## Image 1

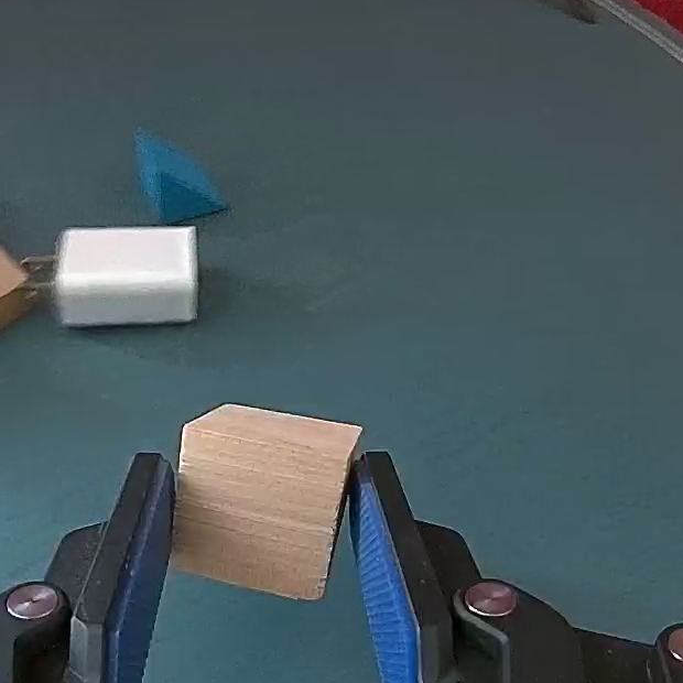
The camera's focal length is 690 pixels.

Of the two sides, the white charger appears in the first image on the left.
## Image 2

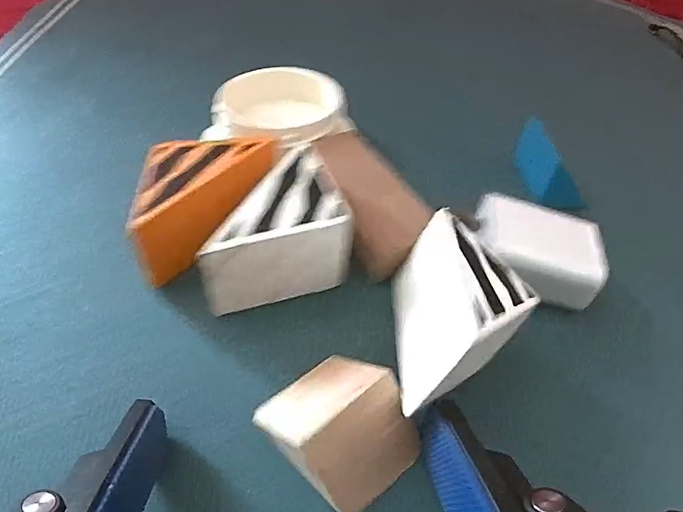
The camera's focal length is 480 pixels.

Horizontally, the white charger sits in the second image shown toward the right.
